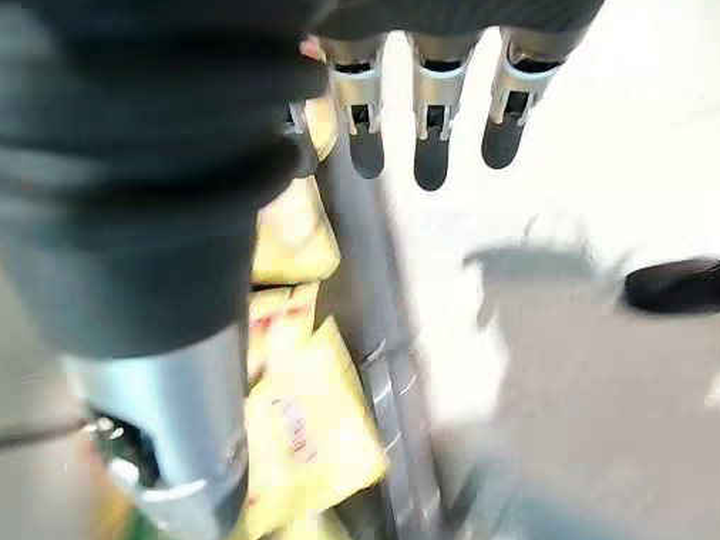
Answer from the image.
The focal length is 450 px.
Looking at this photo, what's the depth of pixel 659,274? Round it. approx. 0.52m
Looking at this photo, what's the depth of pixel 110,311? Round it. approx. 0.06m
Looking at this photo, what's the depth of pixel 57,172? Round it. approx. 0.05m
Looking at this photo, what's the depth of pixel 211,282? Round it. approx. 0.07m
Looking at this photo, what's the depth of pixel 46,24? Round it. approx. 0.04m
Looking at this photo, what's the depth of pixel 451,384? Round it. approx. 0.65m
